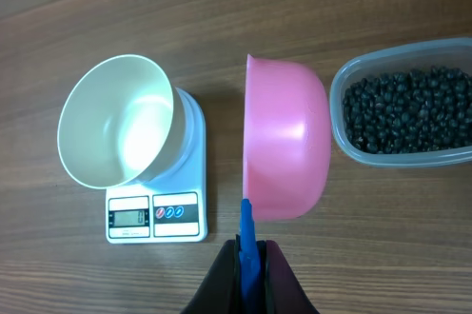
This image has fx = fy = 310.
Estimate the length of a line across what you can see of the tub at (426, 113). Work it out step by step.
Actual size ≈ 12.3 cm
Opposite edges: (417, 42), (434, 165)
Size in pixels = √((434 - 417)² + (165 - 42)²) = 124 px
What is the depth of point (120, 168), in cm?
41.8
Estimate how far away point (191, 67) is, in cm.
47.6
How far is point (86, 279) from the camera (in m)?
0.442
